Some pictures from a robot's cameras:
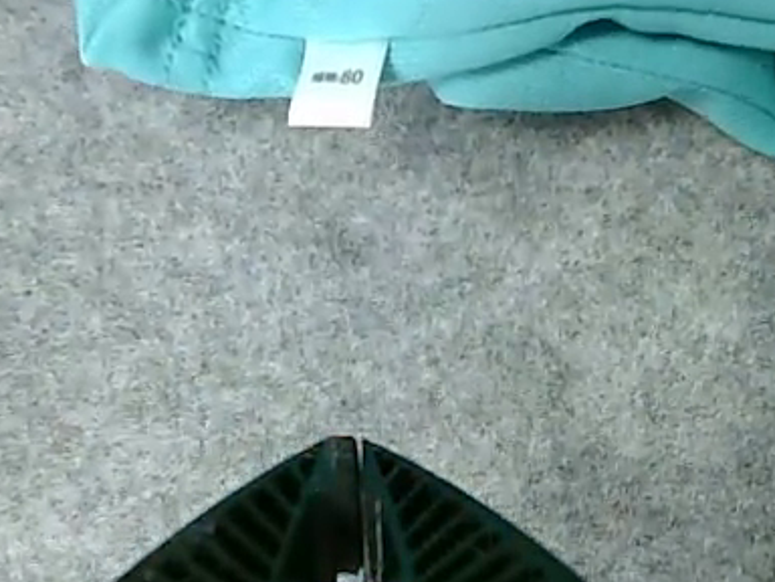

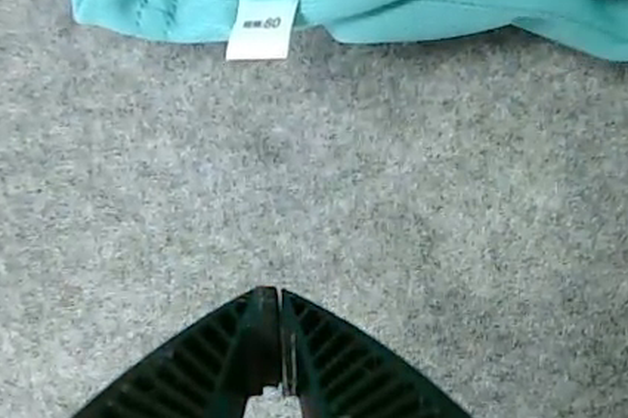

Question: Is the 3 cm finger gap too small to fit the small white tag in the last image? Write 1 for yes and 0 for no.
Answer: 0

